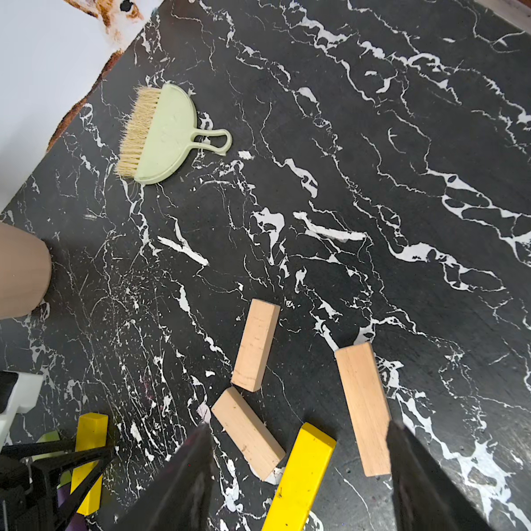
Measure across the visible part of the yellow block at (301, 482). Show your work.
Physical size ≈ 3.1 cm
Edge pixels: (282, 475), (318, 489)
Size in the image = √((318 - 282)² + (489 - 475)²) = 39 px
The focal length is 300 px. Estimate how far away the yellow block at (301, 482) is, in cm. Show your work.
Distance = focal length × physical size / size in the image = 300 × 3.1 / 39 = 23.8 cm
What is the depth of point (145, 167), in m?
0.36
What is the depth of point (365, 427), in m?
0.23
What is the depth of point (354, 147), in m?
0.28
